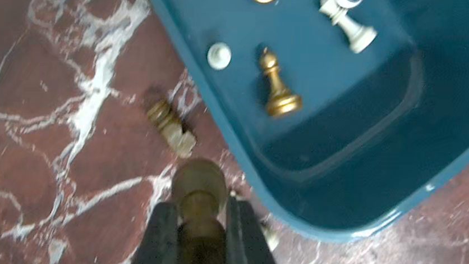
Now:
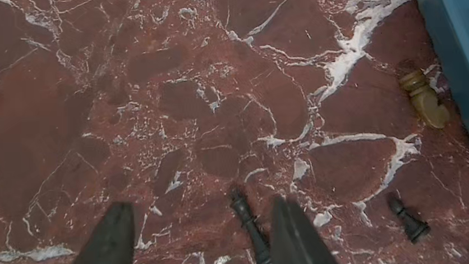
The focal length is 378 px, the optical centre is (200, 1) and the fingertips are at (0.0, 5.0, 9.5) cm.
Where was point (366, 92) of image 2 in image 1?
[116, 135]
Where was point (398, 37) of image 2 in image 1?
[141, 62]
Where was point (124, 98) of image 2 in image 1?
out of view
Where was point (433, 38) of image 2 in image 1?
[177, 52]
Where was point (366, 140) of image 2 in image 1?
[122, 190]
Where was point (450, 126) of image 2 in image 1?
[199, 146]
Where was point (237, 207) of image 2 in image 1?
out of view
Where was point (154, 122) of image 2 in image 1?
out of view
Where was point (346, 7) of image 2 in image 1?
[84, 39]
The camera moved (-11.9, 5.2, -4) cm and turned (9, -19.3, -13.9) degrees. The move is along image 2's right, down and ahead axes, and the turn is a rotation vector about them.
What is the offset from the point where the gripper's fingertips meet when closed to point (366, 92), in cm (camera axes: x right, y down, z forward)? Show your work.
Same point in image 1: (116, 135)
Lens distortion: small
Without the rotation = (116, 135) rotated by (-9, 19.3, 13.9) degrees = (204, 190)
Disparity in x = 204 − 366 = -162 px
Pixels from centre = 204 − 200 = 4 px
Depth = (focal length × move right − pixels from centre × move ahead) / disparity = (378 × (-11.9) − 4 × (-4)) / (-162) = (-4498.2 − (-16)) / (-162) = -4482.2 / (-162) = 27.7 cm
Right of the camera ≈ 12.2 cm
Down from the camera ≈ 6.2 cm
Offset = (right, down, depth) − fingertips = (12.2, 6.2, 27.7) − (0.0, 5.0, 9.5) = (12.2, 1.2, 18.2) cm
Would closing now pinch that exact spot? no
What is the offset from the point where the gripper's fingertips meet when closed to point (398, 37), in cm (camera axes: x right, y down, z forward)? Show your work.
Same point in image 1: (141, 62)
Lens distortion: small
Without the rotation = (141, 62) rotated by (-9, 19.3, 13.9) degrees = (248, 124)
Disparity in x = 248 − 398 = -150 px
Pixels from centre = 248 − 200 = 48 px
Depth = (focal length × move right − pixels from centre × move ahead) / disparity = (378 × (-11.9) − 48 × (-4)) / (-150) = (-4498.2 − (-192)) / (-150) = -4306.2 / (-150) = 28.7 cm
Right of the camera = (x − centre x) × depth / focal length = (398 − 200) × 28.7 / 378 = 15.0 cm
Down from the camera = (y − centre y) × depth / focal length = (37 − 1) × 28.7 / 378 = 2.7 cm
Offset = (right, down, depth) − fingertips = (15.0, 2.7, 28.7) − (0.0, 5.0, 9.5) = (15.0, -2.3, 19.2) cm
Would closing now pinch that exact spot? no
